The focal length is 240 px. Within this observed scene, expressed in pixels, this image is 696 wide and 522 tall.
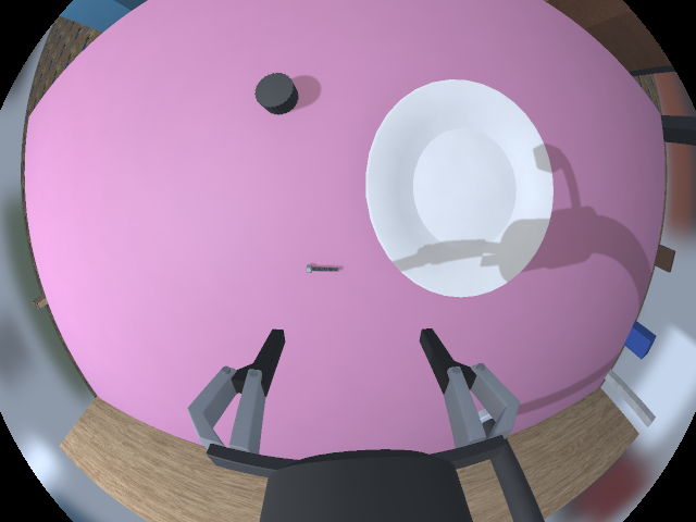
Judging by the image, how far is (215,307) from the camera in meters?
0.27

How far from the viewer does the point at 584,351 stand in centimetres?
33.9

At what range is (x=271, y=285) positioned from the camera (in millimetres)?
262

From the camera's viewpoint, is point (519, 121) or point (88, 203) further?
point (88, 203)

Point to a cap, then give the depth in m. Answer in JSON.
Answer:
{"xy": [276, 94], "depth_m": 0.171}

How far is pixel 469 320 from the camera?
28.3cm

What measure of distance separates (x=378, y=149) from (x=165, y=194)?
0.834 ft

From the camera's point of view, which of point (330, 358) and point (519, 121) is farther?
point (330, 358)

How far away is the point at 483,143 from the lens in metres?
0.21

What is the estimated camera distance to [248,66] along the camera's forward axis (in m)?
0.18

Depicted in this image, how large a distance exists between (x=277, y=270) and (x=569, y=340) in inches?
22.31

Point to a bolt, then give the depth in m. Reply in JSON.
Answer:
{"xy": [320, 269], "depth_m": 0.250}

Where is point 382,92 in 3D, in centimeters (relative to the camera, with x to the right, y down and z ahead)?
(3.5, -17.1, 19.6)

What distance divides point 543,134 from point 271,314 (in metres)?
0.43

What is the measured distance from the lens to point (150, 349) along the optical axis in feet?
0.99

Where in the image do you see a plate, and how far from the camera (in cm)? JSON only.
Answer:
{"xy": [459, 187], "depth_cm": 22.4}

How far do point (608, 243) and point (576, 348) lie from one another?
0.818 ft

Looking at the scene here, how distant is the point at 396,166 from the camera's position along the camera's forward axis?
0.21 metres

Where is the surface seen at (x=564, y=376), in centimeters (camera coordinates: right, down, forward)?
(54.6, 29.2, 36.1)

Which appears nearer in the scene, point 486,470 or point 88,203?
point 88,203
